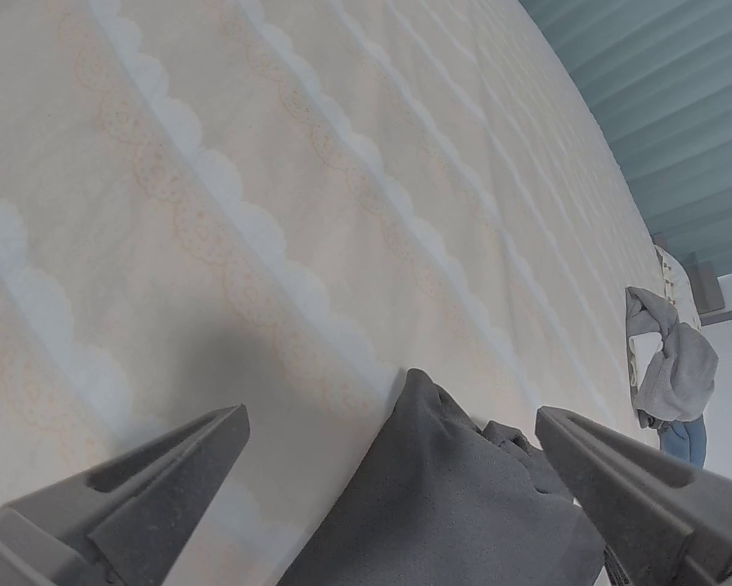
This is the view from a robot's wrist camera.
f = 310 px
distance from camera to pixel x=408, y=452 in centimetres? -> 11.8
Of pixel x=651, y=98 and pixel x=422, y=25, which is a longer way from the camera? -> pixel x=651, y=98
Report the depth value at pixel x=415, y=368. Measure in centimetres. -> 15.0
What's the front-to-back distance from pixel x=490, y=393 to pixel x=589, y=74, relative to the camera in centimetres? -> 73.4
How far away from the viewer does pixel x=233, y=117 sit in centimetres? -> 12.0
